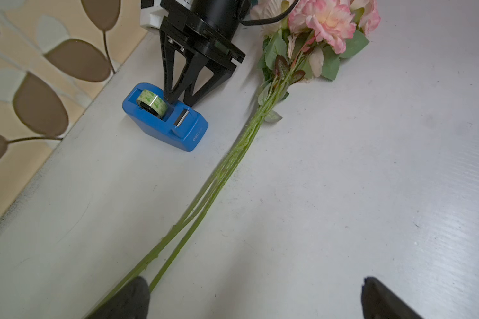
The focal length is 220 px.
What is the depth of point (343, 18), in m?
0.242
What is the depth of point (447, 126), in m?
0.248
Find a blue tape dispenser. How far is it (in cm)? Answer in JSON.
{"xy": [173, 123], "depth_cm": 28.0}
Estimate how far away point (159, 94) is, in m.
0.307
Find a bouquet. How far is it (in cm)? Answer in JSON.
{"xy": [319, 36], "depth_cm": 24.4}
